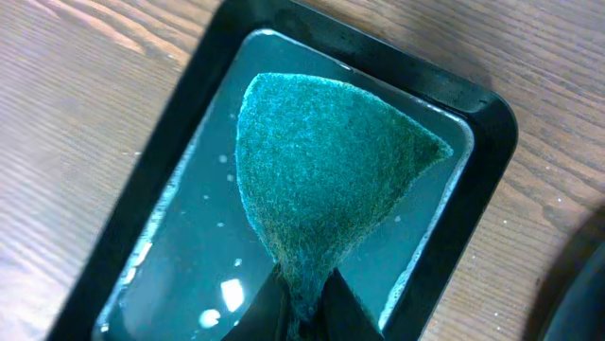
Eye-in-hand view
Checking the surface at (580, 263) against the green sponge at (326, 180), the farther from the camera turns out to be the surface at (580, 263).
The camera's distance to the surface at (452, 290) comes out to 200 mm.
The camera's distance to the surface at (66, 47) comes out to 229 mm.
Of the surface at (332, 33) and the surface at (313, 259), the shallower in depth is the surface at (313, 259).
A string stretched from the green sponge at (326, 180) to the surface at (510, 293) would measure 185 mm.
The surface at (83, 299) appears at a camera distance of 188 mm.
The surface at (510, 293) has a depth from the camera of 198 mm.
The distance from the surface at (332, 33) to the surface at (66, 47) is 202 mm.
